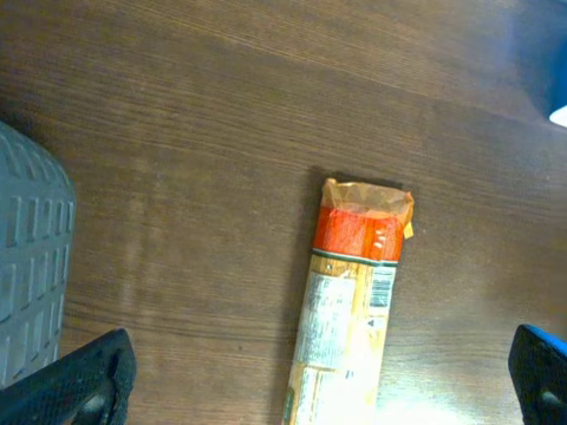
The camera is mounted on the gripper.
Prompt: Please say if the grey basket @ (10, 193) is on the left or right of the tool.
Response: left

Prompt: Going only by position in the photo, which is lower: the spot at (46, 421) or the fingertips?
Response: the spot at (46, 421)

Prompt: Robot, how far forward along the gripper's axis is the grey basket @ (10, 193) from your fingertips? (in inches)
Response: 4.0

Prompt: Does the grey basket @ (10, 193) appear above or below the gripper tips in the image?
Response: above

